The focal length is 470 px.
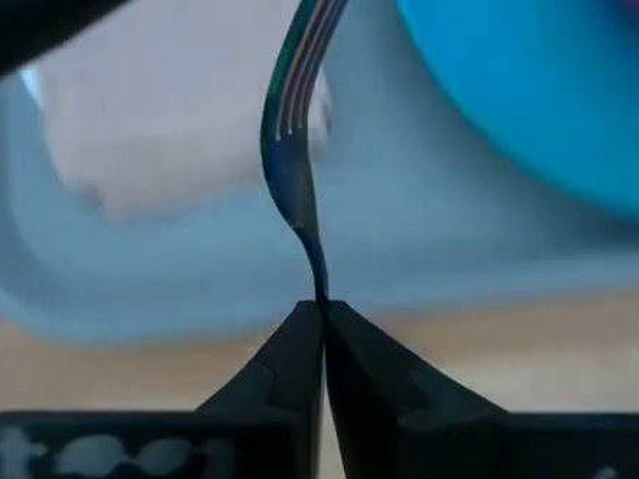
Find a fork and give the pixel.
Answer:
[295, 137]

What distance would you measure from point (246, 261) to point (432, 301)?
8.2 centimetres

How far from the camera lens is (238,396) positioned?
6.3 cm

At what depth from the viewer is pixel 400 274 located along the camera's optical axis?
0.213 m

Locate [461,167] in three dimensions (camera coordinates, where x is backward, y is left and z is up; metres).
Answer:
(-0.221, -0.065, 0.033)

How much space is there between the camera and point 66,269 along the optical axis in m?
0.196

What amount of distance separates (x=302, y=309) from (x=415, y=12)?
153 millimetres

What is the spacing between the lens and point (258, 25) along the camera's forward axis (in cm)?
21.5

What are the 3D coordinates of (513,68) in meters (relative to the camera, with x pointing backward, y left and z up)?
(-0.213, -0.085, 0.076)

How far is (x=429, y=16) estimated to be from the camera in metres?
0.203

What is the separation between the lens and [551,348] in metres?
0.218

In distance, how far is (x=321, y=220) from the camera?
21.3 cm

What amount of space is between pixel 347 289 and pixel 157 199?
0.308ft

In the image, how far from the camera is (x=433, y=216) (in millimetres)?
218

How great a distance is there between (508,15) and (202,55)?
14.1 centimetres
